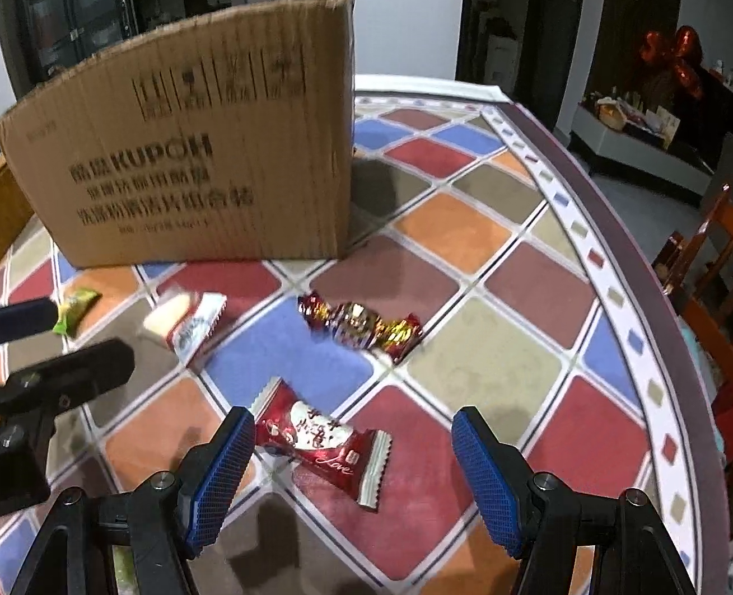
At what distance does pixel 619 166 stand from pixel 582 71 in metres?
0.692

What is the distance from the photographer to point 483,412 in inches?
5.95

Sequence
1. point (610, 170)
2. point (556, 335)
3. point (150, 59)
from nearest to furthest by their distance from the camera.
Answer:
1. point (150, 59)
2. point (556, 335)
3. point (610, 170)

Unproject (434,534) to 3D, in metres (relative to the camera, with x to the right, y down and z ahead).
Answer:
(0.029, 0.097, 0.116)

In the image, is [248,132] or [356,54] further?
[356,54]

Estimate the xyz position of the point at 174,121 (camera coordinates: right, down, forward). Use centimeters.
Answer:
(-8.8, -8.4, 12.8)

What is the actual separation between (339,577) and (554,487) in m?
0.093

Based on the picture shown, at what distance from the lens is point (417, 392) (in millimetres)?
158

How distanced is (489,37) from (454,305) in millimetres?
3372

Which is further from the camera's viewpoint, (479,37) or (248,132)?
(479,37)

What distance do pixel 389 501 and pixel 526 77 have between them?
346.8 centimetres

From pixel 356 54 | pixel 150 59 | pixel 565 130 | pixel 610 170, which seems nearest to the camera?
pixel 150 59

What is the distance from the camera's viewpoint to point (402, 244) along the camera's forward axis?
22.3 cm

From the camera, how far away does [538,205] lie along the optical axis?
260mm

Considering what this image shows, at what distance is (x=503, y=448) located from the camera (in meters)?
0.091

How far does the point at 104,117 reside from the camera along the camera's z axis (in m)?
0.118

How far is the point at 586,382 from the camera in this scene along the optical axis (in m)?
0.159

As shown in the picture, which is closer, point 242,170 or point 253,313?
point 242,170

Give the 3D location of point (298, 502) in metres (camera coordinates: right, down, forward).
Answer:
(-0.028, 0.086, 0.124)

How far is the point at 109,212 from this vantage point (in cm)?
16.8

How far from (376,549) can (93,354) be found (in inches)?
5.12

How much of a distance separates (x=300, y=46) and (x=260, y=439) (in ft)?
0.529

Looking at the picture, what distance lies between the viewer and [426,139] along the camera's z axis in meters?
0.331
